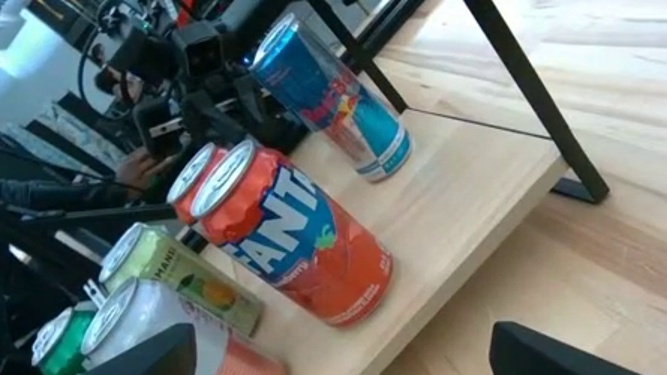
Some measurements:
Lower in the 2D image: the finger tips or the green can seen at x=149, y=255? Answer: the finger tips
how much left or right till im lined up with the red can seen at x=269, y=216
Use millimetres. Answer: left: 30
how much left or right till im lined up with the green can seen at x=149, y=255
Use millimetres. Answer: left: 127
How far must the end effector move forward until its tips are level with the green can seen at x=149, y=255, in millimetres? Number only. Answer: 243
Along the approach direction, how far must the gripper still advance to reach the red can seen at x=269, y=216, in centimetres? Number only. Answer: 15.4
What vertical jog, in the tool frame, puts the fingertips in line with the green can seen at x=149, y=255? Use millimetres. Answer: down: 72
